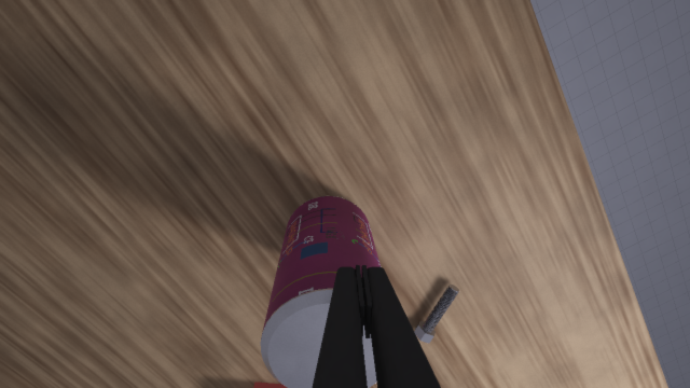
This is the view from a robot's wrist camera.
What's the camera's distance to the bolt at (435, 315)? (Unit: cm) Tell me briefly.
I'd say 29.4 cm.
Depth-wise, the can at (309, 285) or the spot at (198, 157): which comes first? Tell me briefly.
The closer one is the can at (309, 285).
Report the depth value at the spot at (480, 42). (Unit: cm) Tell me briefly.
It's roughly 22.8 cm from the lens.
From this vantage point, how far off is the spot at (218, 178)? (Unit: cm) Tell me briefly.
Around 25.1 cm.
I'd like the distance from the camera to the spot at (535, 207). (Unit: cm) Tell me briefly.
Estimated at 27.5 cm.
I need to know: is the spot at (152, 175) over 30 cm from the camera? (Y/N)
N
